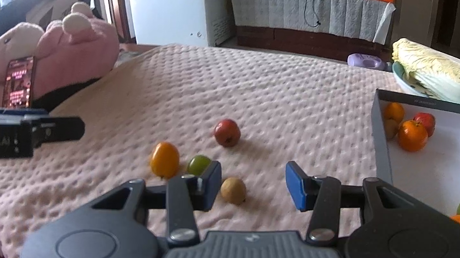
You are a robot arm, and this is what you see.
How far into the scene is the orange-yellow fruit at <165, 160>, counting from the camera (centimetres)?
22.5 cm
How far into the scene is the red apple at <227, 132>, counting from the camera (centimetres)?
26.5 cm
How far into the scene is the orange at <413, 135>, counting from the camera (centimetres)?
23.5 cm
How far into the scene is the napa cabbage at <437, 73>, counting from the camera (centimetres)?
32.1 cm
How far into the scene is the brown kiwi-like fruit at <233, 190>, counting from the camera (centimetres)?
20.3 cm
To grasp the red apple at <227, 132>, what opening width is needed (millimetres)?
30 mm
